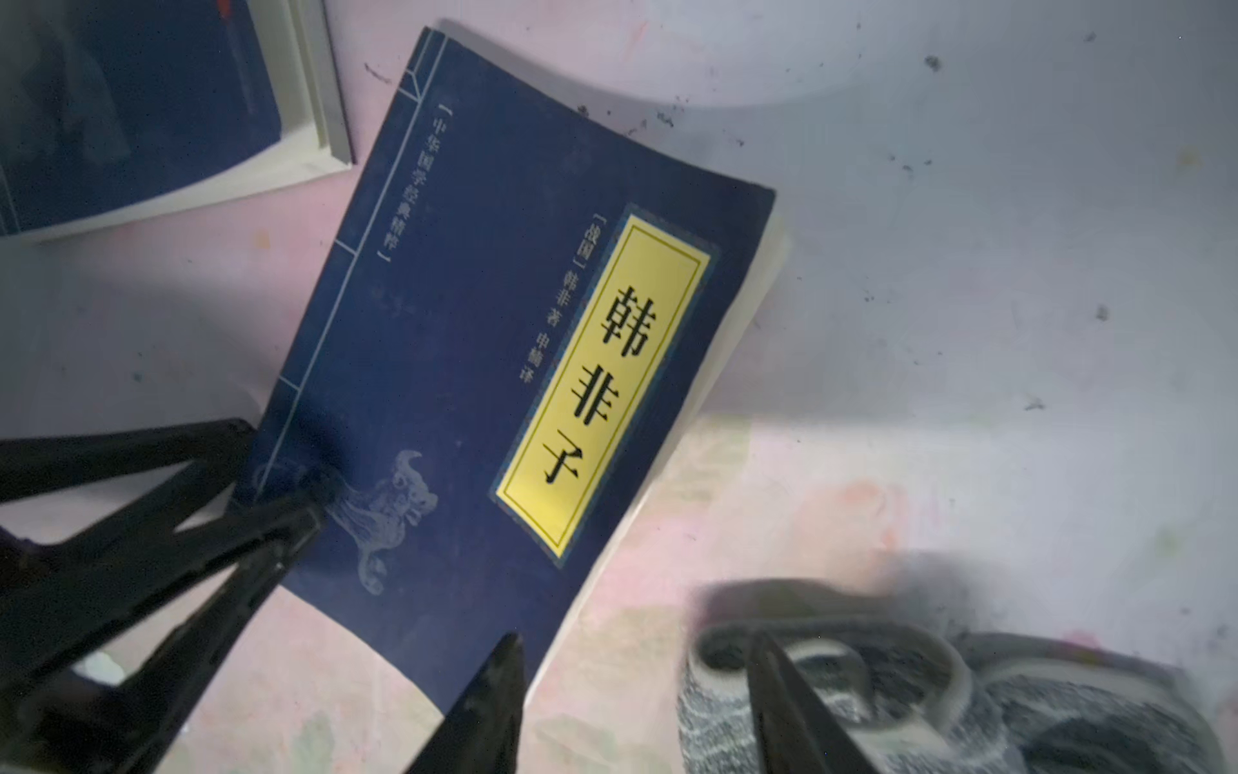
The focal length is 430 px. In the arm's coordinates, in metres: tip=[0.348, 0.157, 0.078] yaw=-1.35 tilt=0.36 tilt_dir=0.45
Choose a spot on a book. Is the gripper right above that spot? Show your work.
Book: at (548, 269)
Spot straight below the gripper: (647, 520)
Offset right in the picture ≈ -0.035 m
Offset up in the picture ≈ 0.083 m
Picture right, in the arm's axes = (cos(yaw), sin(yaw)) = (cos(-1.35), sin(-1.35)) = (0.219, -0.976)
Picture up, in the arm's axes = (-sin(yaw), cos(yaw)) = (0.976, 0.219)
Move = offset right × picture right + offset up × picture up = -0.035 × (0.219, -0.976) + 0.083 × (0.976, 0.219) = (0.073, 0.052) m
Goal = tip + move = (0.348, 0.157) + (0.073, 0.052) = (0.421, 0.209) m
Distance to move = √(0.073² + 0.052²) = 0.090 m
Lined up (within 0.02 m)? 0.090 ≥ 0.02, so no
